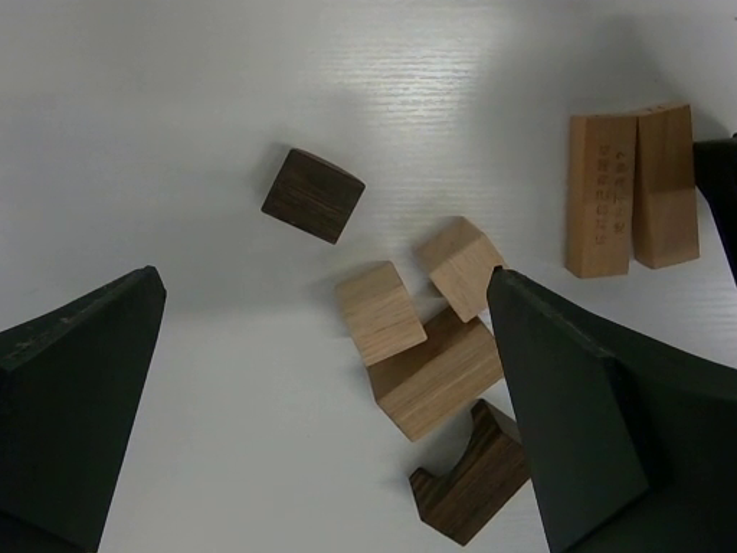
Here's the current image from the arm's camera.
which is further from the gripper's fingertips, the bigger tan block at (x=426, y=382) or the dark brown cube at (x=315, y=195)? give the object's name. The bigger tan block
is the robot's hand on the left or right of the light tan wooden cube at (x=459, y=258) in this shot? Left
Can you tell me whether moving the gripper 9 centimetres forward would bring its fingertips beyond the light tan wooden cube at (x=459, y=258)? Yes
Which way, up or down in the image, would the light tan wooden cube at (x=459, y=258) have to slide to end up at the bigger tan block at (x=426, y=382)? Down
